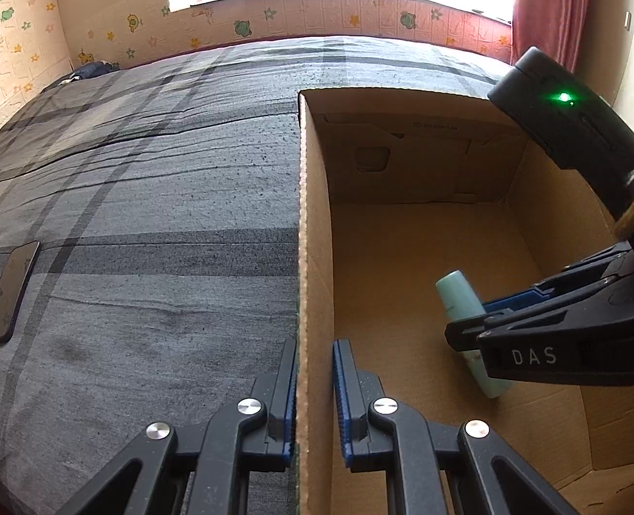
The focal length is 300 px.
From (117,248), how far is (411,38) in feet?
4.43

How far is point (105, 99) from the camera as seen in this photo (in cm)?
60.7

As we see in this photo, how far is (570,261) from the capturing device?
0.590 feet

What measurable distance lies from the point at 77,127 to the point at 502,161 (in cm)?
86.2

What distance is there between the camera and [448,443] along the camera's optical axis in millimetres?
63

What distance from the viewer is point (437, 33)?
3.135ft

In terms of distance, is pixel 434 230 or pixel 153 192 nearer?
pixel 434 230

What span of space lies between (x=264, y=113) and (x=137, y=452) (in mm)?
463

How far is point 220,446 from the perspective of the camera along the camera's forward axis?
58mm

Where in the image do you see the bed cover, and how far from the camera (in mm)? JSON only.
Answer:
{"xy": [124, 208], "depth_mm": 299}

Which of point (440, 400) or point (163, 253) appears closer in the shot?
point (440, 400)

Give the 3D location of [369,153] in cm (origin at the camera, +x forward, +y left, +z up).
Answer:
(23.9, -4.4, 8.7)

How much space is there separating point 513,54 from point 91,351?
4.814 ft

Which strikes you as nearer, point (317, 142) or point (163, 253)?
point (317, 142)

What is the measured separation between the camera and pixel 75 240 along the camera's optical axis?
0.879 feet

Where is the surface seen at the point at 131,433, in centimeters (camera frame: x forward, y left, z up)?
(14.3, 12.3, -11.4)

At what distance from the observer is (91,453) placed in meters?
0.13

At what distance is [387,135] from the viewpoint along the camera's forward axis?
0.740 ft
